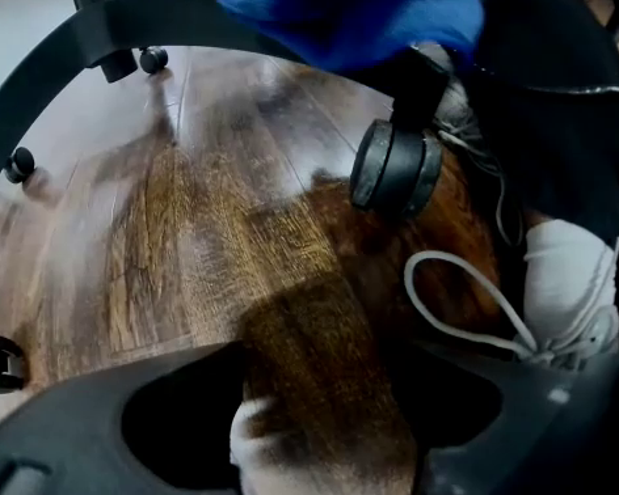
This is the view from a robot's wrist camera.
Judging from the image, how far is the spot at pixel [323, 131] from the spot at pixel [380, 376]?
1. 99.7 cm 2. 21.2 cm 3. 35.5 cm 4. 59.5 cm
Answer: 2
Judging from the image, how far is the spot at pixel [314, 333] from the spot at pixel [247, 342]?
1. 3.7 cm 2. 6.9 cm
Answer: 1
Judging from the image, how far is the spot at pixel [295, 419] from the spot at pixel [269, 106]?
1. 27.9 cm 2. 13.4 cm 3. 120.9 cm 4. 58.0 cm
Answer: 1
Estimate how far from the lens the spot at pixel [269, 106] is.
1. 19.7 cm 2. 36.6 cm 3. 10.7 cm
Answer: 1
